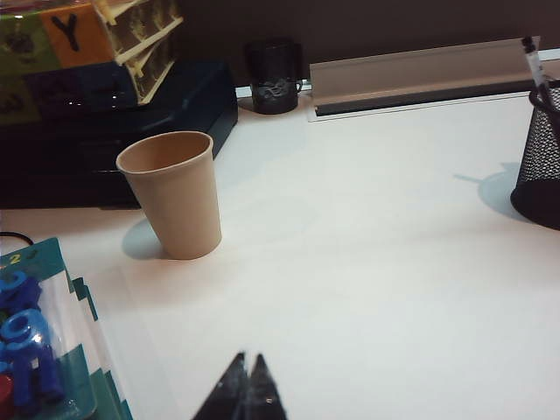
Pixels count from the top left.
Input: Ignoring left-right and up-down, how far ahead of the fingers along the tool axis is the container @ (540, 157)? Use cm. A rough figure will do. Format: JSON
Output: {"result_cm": 24}
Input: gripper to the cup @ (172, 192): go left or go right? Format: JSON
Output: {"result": "left"}
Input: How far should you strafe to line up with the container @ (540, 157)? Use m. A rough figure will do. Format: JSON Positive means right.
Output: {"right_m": 0.21}
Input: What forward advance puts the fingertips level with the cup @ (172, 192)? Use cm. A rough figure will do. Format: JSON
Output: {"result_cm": 21}
